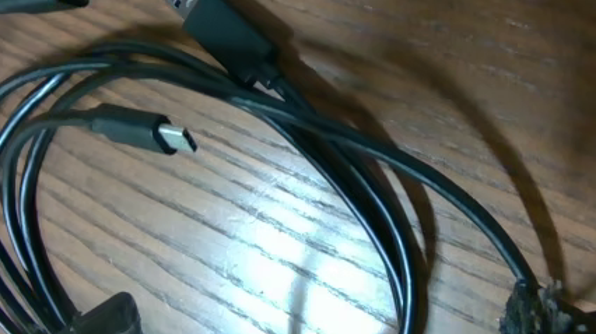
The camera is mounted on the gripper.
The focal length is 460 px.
what depth is the spot at 55,242 at The depth is 0.191 m.
Is the spot at 248,255 nearer than 0.25 m to the camera or not? Reply YES or NO. YES
How far into the scene is the spot at 325,203, counting from the camera? Roughly 0.145 m from the viewpoint.
